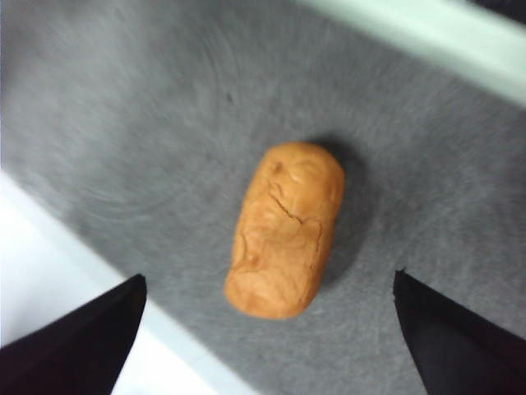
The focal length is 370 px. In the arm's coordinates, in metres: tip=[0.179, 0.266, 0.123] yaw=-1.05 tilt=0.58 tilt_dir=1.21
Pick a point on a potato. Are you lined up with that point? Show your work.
Potato: pixel (285, 230)
Going straight down, the gripper lands at: (313, 268)
Gap right in the image: about -0.012 m
Gap up in the image: about 0.017 m
Image right, in the arm's axes = (cos(yaw), sin(yaw)) = (cos(-1.05), sin(-1.05)) = (0.498, -0.867)
Image up, in the arm's axes = (-sin(yaw), cos(yaw)) = (0.867, 0.498)
Move = gap right * image right + gap up * image up = -0.012 * (0.498, -0.867) + 0.017 * (0.867, 0.498) = (0.009, 0.019) m
Target = tip + move = (0.179, 0.266) + (0.009, 0.019) = (0.188, 0.285) m
Distance to move = sqrt(0.009^2 + 0.019^2) = 0.021 m
Lined up (within 0.02 m)? 0.021 >= 0.02, so no
